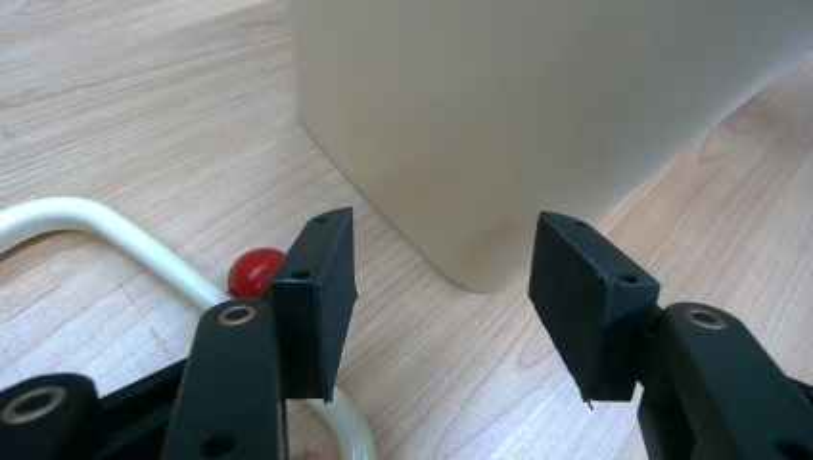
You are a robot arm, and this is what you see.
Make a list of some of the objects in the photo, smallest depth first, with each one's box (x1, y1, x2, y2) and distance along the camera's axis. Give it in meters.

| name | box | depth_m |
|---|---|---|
| beige plastic box | [291, 0, 813, 291] | 0.122 |
| red ball | [228, 247, 286, 299] | 0.141 |
| white curved tube | [0, 197, 376, 460] | 0.142 |

